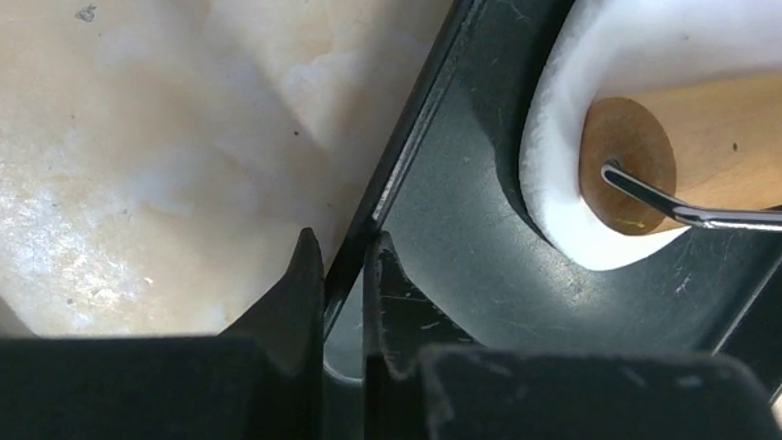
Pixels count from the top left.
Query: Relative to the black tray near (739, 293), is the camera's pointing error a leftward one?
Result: yes
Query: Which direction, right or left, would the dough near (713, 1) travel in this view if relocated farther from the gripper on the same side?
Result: right
